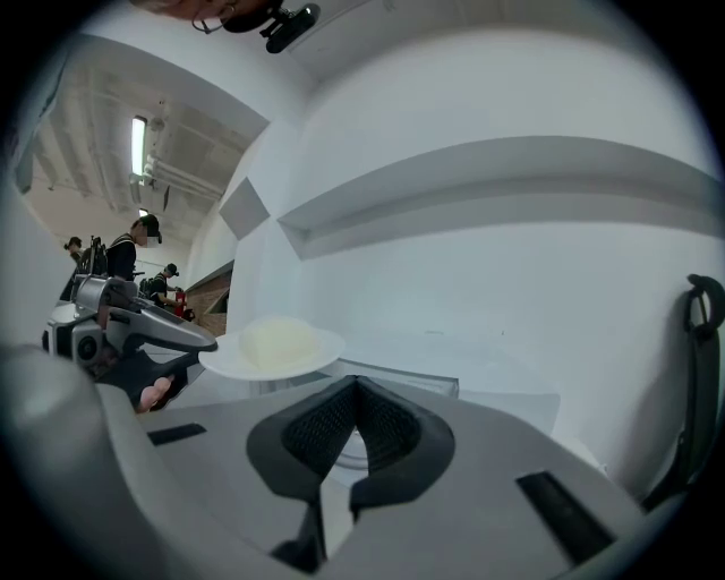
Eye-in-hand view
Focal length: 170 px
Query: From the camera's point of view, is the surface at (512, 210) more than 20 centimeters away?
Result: yes
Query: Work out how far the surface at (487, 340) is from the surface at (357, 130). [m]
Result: 0.774 meters
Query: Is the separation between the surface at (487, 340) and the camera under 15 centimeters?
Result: no
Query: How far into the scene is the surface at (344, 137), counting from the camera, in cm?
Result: 51.4 centimeters
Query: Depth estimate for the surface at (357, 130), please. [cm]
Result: 48.6 centimeters
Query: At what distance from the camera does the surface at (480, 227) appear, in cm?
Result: 38.9 centimeters
